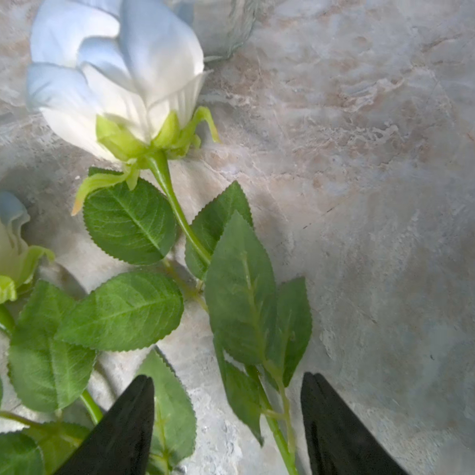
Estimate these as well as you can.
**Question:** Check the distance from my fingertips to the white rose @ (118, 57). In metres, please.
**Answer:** 0.12

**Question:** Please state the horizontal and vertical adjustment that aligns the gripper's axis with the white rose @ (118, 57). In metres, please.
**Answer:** left 0.04; up 0.10

